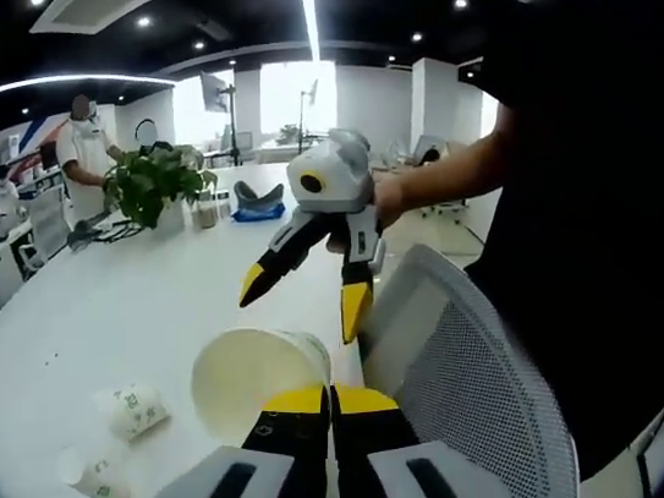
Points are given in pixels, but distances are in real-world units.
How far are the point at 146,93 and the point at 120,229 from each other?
6.159 metres

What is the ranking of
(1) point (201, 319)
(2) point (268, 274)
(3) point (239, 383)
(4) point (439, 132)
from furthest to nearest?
(4) point (439, 132)
(1) point (201, 319)
(2) point (268, 274)
(3) point (239, 383)

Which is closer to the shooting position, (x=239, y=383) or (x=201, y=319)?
(x=239, y=383)

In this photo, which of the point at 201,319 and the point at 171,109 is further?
the point at 171,109

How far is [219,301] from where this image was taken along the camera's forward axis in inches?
18.11

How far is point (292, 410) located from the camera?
8.1 centimetres

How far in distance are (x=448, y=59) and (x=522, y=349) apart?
565.1cm

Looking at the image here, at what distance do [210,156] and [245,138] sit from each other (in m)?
2.778

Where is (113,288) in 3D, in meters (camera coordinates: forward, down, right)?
(0.467, 0.089, -0.545)

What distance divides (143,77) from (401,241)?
236.07 inches

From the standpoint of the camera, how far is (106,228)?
81.1cm

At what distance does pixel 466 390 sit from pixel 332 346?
0.211 metres

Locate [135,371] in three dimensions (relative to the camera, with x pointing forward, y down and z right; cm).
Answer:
(28.6, 18.9, -31.2)

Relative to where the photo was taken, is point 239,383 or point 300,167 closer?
point 239,383

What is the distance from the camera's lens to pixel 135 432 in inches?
7.08

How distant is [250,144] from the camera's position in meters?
4.393

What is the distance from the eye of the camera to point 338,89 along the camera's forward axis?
4883mm

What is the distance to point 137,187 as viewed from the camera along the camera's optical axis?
57.0cm

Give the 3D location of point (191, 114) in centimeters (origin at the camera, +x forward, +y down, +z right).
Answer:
(454.9, -302.7, -307.4)

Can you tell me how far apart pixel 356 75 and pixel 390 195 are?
5839 mm

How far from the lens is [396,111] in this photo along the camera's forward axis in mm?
5033

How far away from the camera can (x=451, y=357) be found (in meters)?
0.263

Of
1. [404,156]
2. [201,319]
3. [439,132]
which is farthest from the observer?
[439,132]
